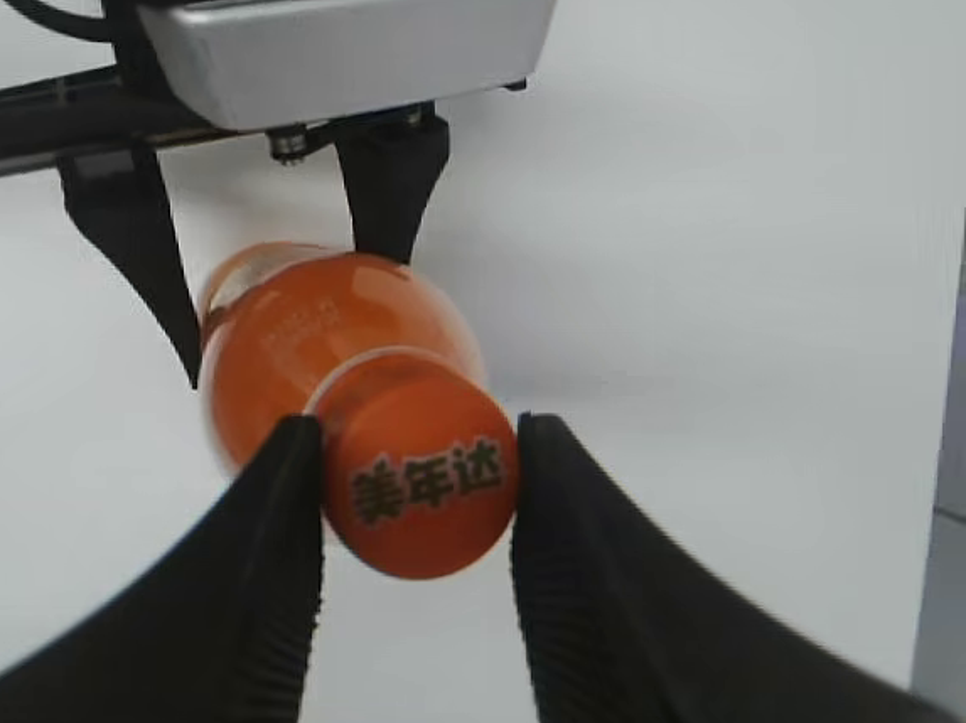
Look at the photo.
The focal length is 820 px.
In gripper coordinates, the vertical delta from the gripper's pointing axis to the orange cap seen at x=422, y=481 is 5 mm up.
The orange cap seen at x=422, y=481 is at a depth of 113 mm.
